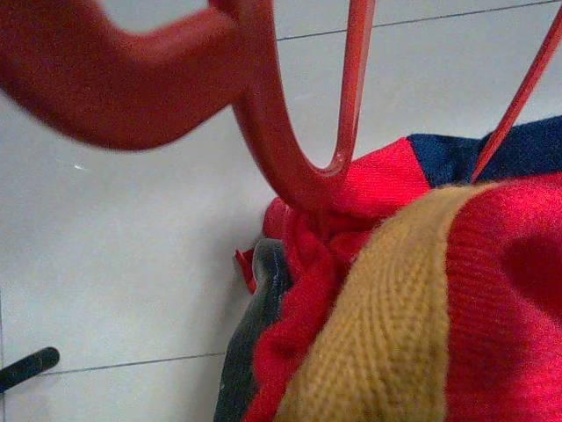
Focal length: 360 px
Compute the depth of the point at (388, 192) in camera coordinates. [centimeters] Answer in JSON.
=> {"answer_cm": 9.0}
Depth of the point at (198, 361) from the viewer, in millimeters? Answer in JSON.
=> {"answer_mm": 616}
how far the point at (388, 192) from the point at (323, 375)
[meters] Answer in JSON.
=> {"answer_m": 0.054}
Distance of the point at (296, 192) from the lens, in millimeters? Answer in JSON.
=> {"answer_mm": 68}
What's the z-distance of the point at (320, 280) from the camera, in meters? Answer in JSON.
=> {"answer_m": 0.065}
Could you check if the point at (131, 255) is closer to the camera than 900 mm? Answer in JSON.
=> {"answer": true}
